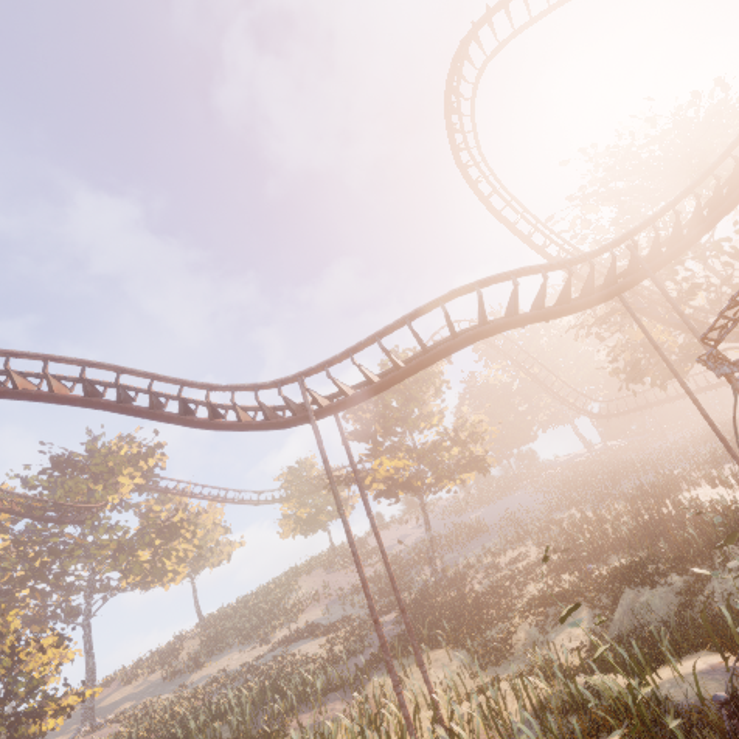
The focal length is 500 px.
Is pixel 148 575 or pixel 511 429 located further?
pixel 511 429

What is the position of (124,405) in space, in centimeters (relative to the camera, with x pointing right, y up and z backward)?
(-716, -106, -1533)

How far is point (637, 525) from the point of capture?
24.0 meters

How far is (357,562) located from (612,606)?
9.90m

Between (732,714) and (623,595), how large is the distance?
473 inches

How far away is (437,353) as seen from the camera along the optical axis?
1380cm

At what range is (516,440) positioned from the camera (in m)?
63.1

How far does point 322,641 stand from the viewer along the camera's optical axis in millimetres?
32349

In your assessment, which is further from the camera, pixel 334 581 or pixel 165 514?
pixel 334 581

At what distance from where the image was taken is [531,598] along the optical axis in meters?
22.9

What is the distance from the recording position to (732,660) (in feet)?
30.9

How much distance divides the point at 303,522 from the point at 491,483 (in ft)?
96.4

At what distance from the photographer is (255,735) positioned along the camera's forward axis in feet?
61.4

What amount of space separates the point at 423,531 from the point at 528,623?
133ft

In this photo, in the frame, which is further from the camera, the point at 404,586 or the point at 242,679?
the point at 404,586

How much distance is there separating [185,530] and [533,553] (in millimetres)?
25440

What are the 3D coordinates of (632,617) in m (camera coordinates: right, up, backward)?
(8.30, -7.74, -15.32)

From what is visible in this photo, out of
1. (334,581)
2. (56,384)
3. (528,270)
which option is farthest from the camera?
(334,581)

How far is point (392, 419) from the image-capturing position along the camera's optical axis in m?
34.8

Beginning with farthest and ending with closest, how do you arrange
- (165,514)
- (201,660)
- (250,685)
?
(165,514) > (201,660) > (250,685)

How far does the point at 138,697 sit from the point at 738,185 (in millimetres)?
47553

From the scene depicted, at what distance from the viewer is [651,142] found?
954 inches

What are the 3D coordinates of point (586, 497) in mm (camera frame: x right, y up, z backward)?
(16900, -9881, -37719)
